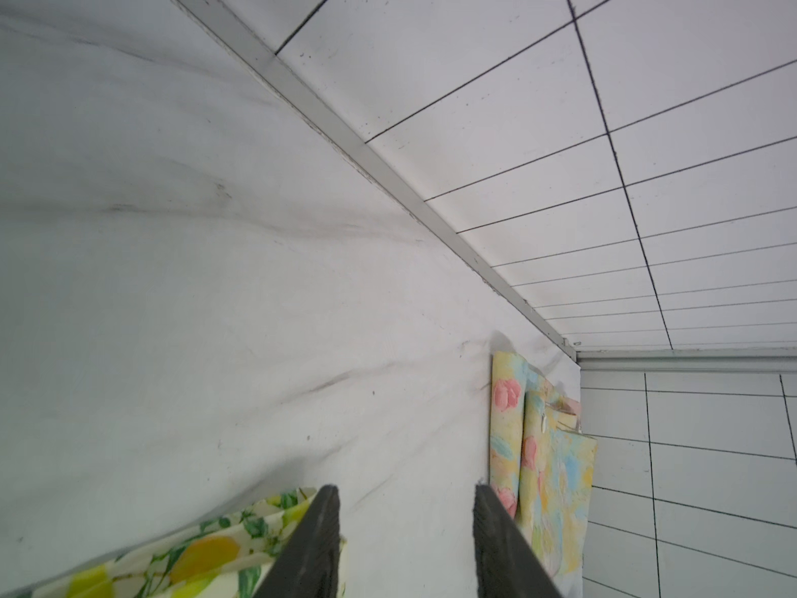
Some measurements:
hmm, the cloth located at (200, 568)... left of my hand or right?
Left.
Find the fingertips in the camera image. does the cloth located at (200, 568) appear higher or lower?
Lower.
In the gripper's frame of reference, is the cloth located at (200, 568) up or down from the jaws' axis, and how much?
Down 50 millimetres.
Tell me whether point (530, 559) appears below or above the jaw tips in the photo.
Below.
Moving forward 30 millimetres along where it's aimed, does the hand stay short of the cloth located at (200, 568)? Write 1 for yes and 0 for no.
0
